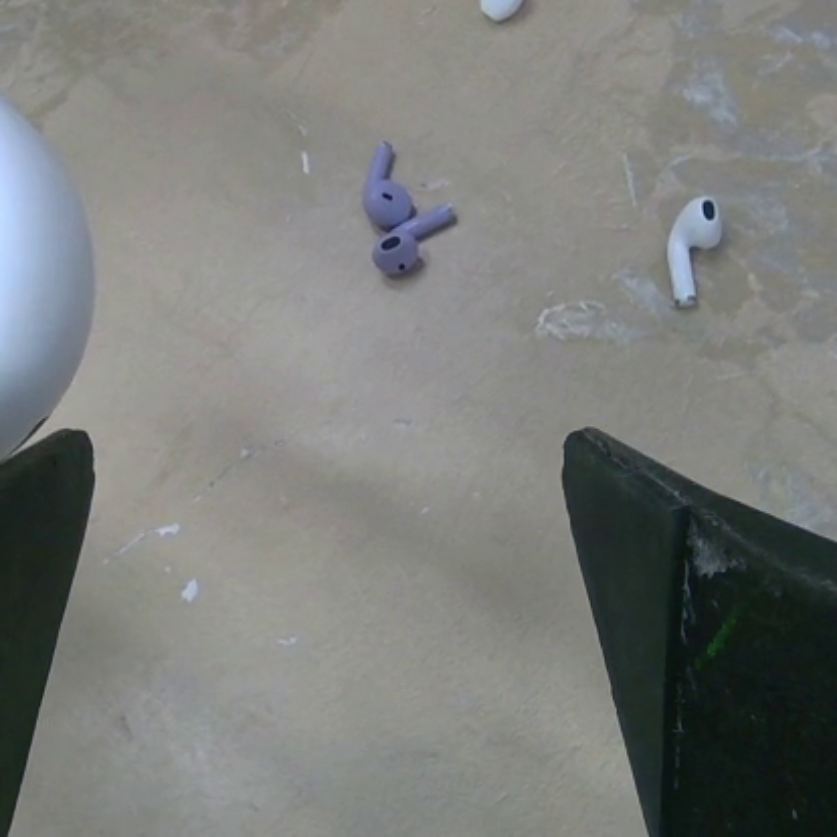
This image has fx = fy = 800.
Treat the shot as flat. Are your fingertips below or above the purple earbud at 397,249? below
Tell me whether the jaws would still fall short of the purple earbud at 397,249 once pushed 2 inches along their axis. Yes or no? yes
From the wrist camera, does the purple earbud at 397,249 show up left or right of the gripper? right
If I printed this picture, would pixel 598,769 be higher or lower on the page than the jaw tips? lower
